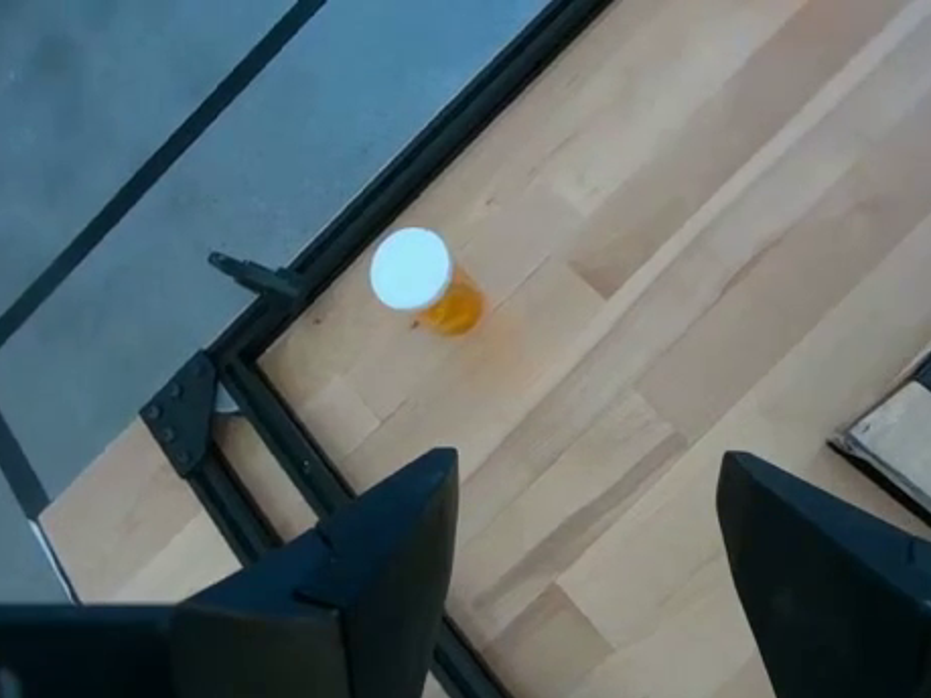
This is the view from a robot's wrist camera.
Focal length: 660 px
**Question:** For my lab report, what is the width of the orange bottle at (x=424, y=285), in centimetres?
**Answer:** Best guess: 3.7cm.

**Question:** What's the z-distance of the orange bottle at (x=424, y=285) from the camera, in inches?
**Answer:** It's 13.6in away.

